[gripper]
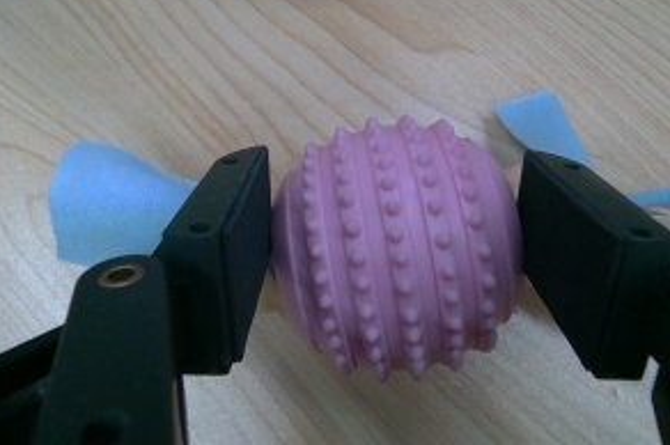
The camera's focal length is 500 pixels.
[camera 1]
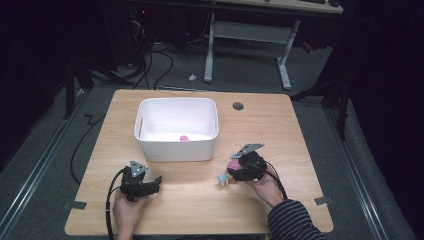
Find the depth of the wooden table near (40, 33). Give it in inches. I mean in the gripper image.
6.4 inches.
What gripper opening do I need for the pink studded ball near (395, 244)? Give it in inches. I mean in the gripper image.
1.8 inches.
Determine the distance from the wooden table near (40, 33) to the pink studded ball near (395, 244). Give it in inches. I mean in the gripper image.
5.8 inches.
